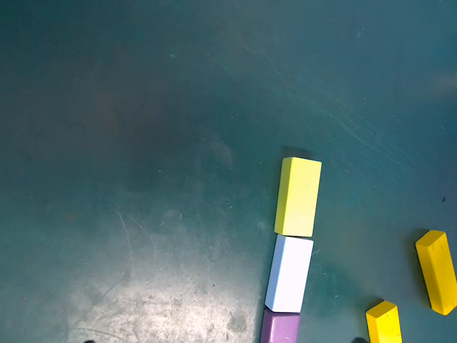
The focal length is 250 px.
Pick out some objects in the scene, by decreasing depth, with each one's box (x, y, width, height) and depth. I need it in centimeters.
white block: [265, 234, 48, 79]; 20.7 cm
lime yellow block: [275, 157, 47, 80]; 20.0 cm

